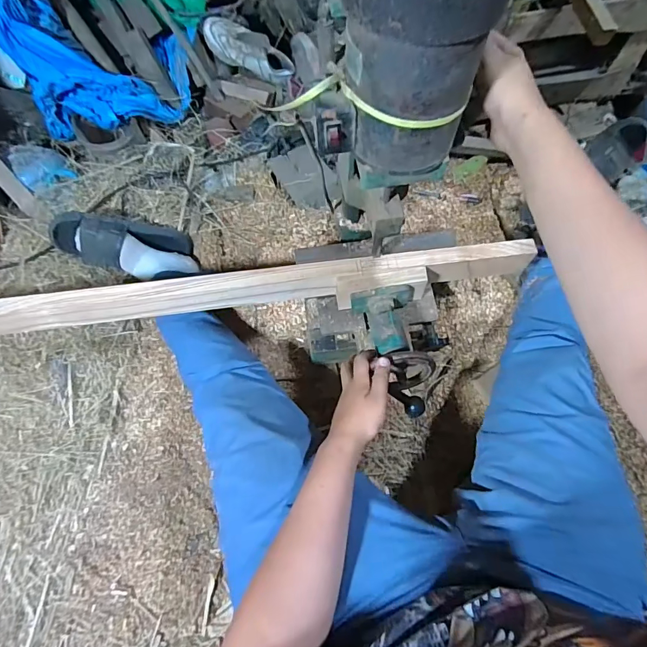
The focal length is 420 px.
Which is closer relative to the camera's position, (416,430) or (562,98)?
(416,430)

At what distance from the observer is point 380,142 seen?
41.0cm

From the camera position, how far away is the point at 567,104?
1.141 meters

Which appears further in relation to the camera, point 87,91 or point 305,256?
point 87,91

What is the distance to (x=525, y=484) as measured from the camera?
52.0 cm

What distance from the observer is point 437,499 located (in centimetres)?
76.6

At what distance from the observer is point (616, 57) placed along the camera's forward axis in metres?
1.006

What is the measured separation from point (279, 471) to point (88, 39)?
1.198 m

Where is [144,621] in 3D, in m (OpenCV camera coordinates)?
(-0.311, 0.517, 0.769)

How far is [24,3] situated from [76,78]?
6.73 inches

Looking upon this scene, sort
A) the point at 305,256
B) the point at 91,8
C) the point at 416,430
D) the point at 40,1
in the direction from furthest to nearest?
the point at 91,8 > the point at 40,1 > the point at 416,430 > the point at 305,256

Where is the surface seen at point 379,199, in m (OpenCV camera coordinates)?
(0.077, -0.171, 0.570)

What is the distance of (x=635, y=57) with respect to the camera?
1.001m

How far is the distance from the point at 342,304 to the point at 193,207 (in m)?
0.499

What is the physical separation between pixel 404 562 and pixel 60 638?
68.7 cm

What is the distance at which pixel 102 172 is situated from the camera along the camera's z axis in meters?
1.037

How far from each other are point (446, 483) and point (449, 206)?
60.7 centimetres

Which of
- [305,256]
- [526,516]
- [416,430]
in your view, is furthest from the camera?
[416,430]

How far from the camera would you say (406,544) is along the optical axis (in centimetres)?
46.9

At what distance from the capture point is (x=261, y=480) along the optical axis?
54.7 cm

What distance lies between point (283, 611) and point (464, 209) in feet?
2.897

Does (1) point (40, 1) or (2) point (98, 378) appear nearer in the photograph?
(2) point (98, 378)

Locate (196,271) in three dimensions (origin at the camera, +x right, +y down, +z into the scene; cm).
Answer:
(-29.9, -12.4, 100.4)
